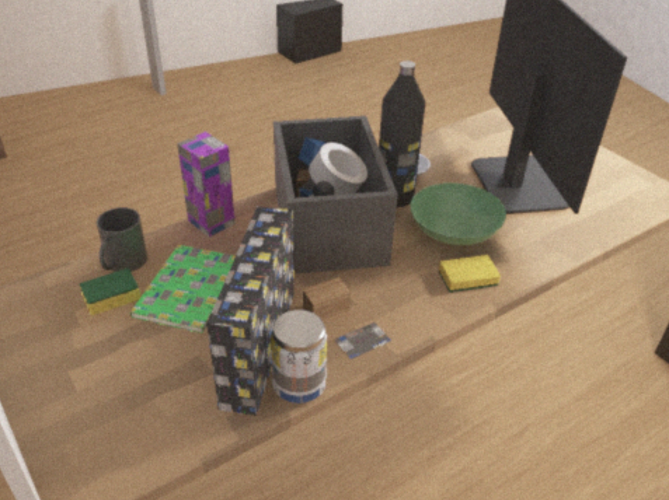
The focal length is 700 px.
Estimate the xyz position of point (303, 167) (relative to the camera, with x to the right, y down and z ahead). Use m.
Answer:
(-0.069, -0.183, 1.545)

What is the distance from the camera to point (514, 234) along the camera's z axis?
4.828 feet

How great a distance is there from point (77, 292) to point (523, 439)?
149.3cm

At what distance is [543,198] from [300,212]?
1.970 ft

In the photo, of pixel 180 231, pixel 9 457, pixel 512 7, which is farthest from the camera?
pixel 512 7

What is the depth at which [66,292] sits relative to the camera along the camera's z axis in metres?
1.300

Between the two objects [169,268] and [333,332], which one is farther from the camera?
[169,268]

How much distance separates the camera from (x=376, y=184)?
4.550 feet

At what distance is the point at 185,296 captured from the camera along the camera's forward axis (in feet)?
4.203

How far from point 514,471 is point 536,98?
46.49 inches

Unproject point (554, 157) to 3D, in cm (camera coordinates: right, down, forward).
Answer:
(44.1, -18.5, 142.4)

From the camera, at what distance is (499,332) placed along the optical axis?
2.555m

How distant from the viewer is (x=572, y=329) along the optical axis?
2.577 meters

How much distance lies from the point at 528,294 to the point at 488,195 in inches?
10.28

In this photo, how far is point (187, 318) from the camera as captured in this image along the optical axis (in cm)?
123.6

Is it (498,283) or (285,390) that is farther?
(498,283)

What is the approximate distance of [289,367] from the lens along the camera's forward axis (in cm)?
105.3
